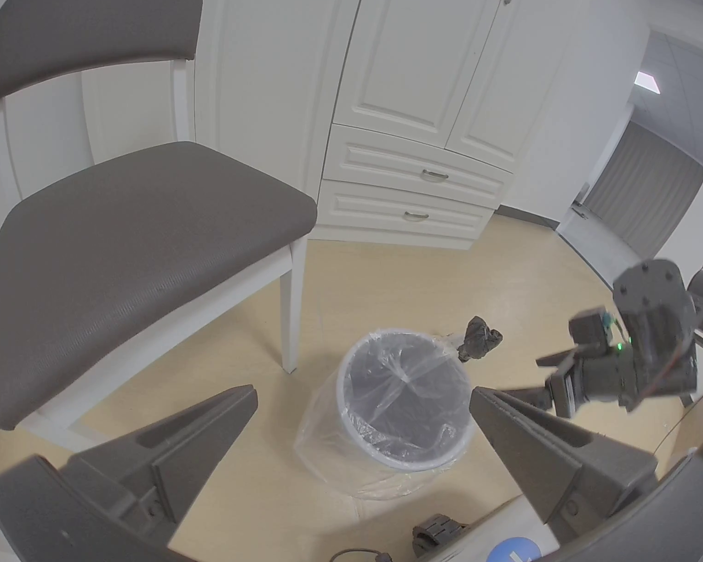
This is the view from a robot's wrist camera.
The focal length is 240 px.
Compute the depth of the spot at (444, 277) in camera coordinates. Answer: approximately 0.948 metres
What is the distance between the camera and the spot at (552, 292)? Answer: approximately 1.090 metres
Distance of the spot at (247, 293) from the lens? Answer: approximately 0.256 metres
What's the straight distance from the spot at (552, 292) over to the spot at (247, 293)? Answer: approximately 1.509 metres
